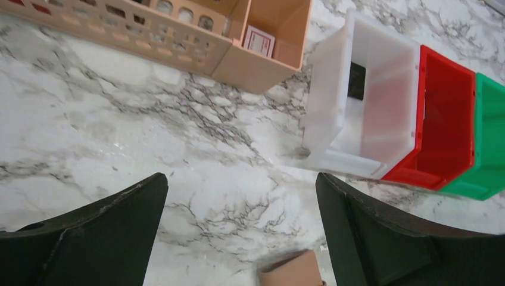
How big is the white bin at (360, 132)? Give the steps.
Actual size: about 19.0 cm
Edges: (353, 174), (370, 18)
Size in pixels = sqrt((370 - 353)^2 + (174 - 18)^2) = 157 px
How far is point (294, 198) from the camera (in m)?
0.331
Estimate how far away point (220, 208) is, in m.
0.294
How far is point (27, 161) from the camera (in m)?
0.230
